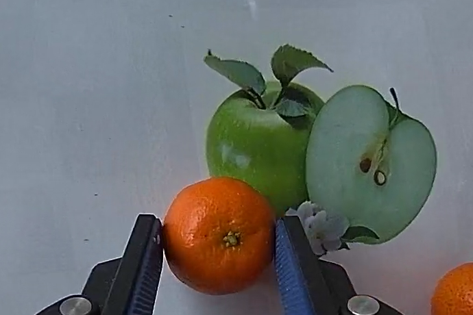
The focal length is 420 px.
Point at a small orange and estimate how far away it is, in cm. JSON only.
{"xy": [217, 227], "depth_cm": 11.6}
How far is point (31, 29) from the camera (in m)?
0.14
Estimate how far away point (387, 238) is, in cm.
14.4
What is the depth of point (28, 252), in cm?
13.0
